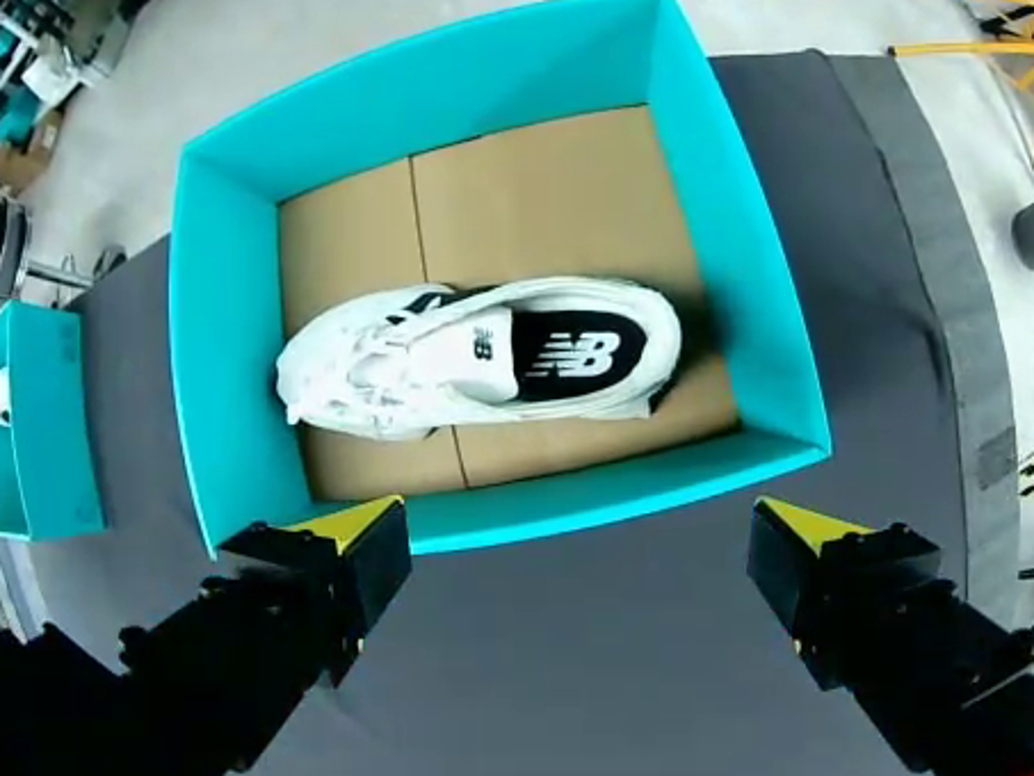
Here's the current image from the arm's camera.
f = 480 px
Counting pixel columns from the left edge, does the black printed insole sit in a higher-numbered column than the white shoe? yes
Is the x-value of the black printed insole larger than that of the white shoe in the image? yes
